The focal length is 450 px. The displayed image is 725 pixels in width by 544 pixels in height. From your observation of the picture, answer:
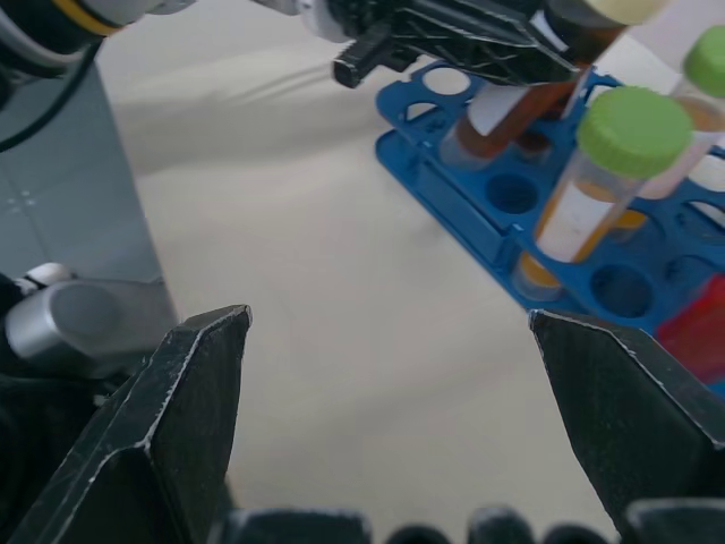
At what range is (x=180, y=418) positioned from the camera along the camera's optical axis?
63mm

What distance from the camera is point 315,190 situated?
0.286 metres

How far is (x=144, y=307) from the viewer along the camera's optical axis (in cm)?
41.5

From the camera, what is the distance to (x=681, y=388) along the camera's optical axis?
0.063 m

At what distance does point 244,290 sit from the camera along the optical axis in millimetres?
254

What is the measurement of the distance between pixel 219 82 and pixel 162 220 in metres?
0.127

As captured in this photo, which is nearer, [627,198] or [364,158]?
[627,198]

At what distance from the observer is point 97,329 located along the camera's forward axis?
346 mm

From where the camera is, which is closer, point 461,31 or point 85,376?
point 461,31

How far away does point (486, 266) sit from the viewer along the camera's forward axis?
10.07 inches

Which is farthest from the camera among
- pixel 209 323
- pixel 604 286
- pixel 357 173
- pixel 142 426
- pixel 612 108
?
pixel 357 173

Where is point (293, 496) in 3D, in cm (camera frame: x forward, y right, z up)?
(20.3, -2.9, -10.3)

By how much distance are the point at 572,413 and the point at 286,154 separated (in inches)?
10.10

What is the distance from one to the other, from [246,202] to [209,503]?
23.1 cm

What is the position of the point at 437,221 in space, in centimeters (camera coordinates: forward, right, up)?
(27.4, 4.9, 3.1)

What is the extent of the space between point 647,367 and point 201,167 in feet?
0.942

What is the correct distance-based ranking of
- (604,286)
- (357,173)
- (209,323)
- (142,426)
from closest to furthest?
(142,426), (209,323), (604,286), (357,173)

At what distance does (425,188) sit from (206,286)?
5.54 inches

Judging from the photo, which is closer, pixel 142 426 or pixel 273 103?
pixel 142 426

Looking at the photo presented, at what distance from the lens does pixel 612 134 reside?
0.512ft

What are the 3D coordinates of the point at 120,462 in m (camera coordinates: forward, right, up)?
(0.055, -0.029, -0.024)

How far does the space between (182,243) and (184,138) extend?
0.086m

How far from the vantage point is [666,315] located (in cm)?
20.0
